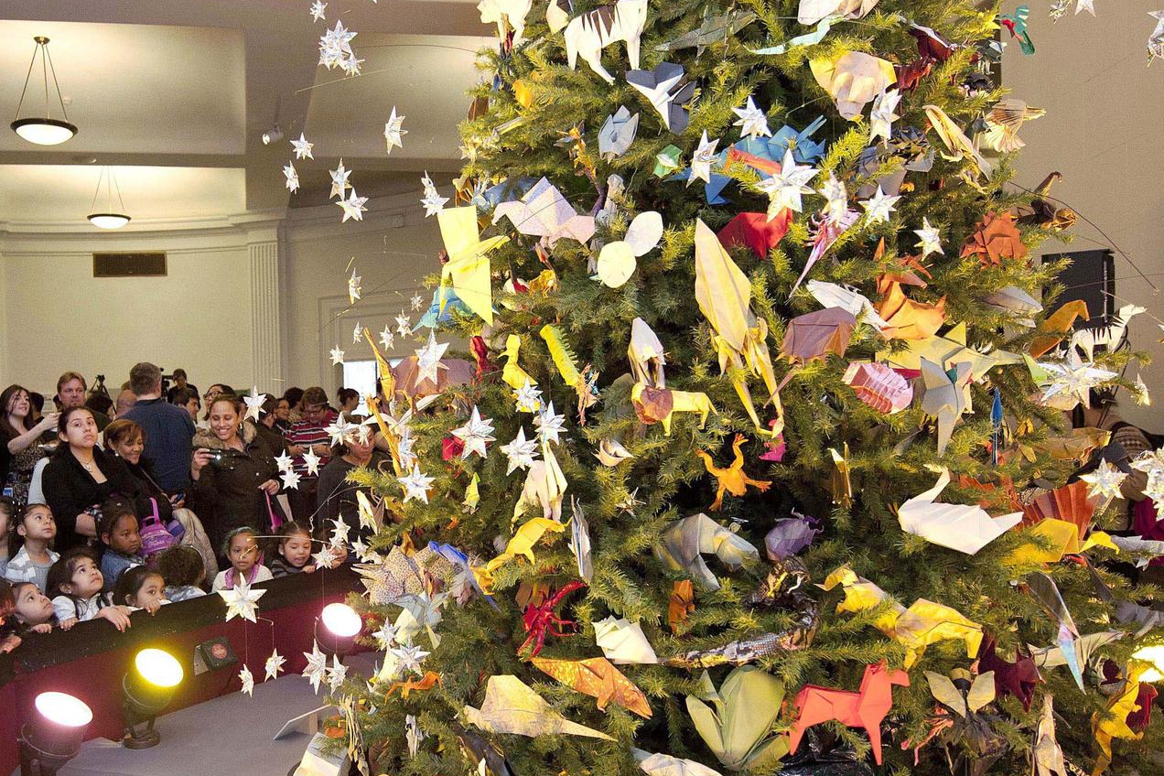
What's the biggest dimension of the yellow origami figure at (732, 319)? [m] A rough figure will do.
=> 0.3 m
What's the camera depth reading for the yellow origami figure at (732, 319)? [m] A rough figure will do.
=> 1.5 m
Depth of the origami horse at (615, 17) from the viewer? [m] A rough figure will do.
=> 1.6 m
